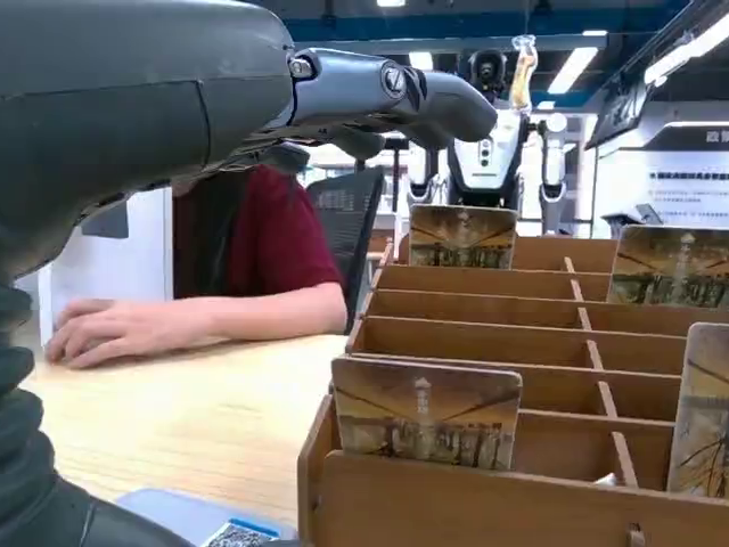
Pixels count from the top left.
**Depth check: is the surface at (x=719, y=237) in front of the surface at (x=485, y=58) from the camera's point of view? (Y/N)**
Y

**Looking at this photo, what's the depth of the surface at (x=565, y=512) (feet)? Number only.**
0.5

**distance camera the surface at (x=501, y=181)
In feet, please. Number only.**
6.7

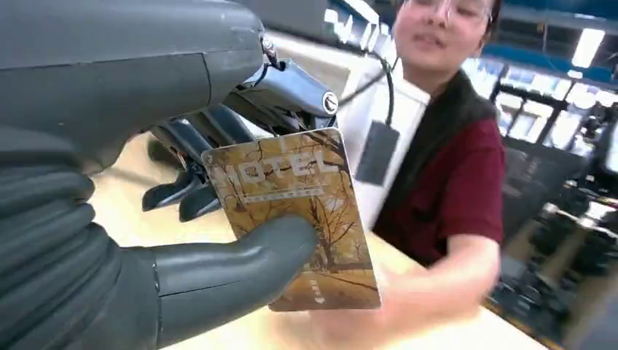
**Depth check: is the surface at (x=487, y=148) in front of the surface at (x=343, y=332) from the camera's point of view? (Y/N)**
N

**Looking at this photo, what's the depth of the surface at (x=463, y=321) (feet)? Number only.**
1.3

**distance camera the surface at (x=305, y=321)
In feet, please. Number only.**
1.0

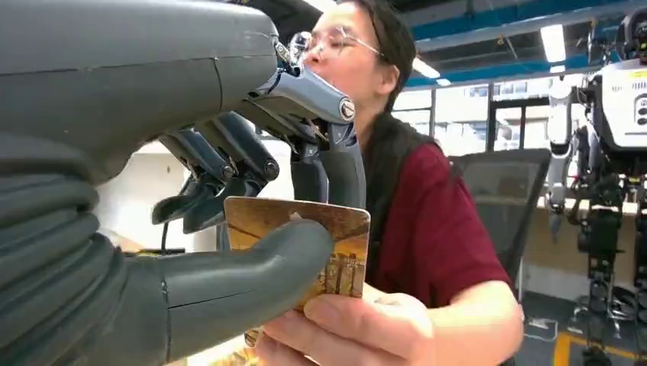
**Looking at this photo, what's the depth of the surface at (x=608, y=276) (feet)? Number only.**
4.5

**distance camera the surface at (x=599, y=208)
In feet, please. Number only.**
4.6

